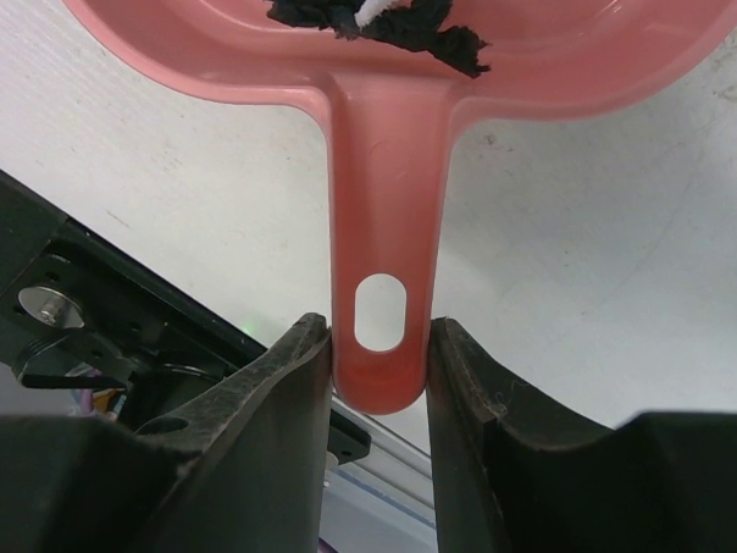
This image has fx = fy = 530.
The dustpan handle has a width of 2.4 cm.
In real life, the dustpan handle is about 8.0 cm long.
